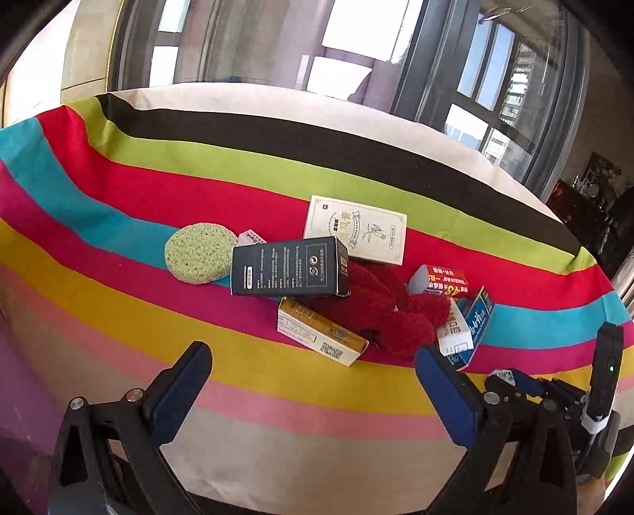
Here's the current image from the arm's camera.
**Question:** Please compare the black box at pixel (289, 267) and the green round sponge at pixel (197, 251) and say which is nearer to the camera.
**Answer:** the black box

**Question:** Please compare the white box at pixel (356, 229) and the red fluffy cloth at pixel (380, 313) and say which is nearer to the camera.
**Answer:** the red fluffy cloth

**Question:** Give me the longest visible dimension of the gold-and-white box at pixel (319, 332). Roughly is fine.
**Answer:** approx. 66 millimetres

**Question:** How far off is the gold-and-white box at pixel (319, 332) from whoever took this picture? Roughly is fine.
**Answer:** approx. 164 millimetres

